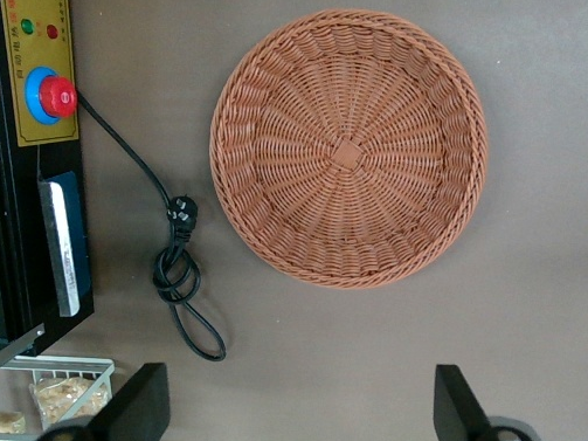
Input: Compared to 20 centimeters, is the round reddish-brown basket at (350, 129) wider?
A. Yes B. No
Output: A. Yes
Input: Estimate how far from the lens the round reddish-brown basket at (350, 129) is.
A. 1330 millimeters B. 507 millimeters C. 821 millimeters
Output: B. 507 millimeters
